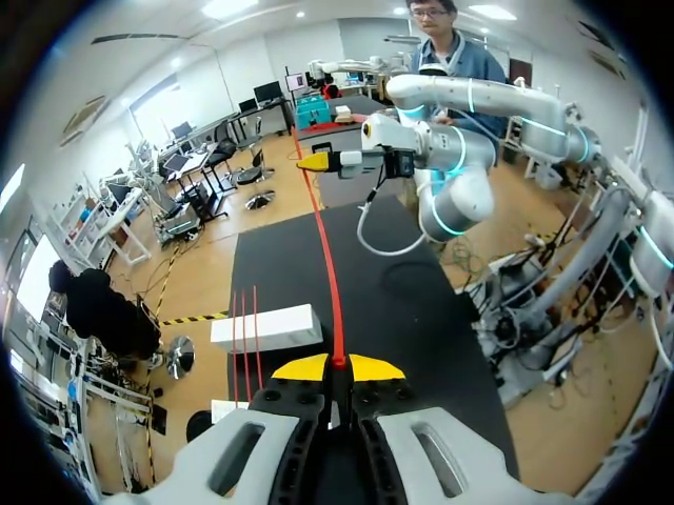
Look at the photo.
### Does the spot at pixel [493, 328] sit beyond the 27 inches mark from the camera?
Yep

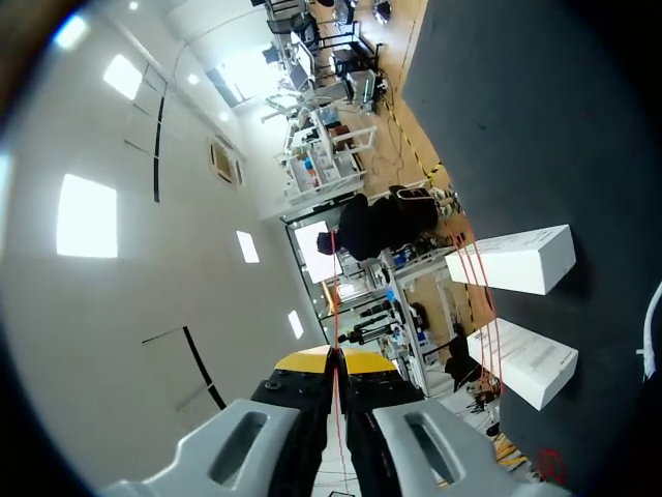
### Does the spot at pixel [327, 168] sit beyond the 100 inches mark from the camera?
Yep

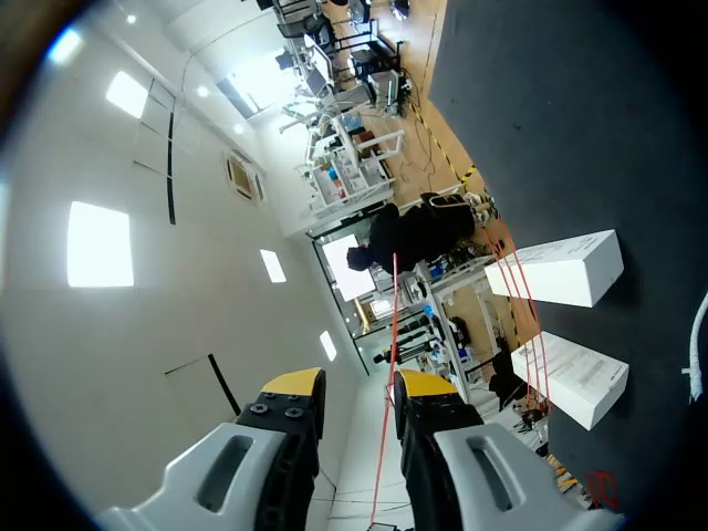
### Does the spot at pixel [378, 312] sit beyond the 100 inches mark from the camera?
Yep

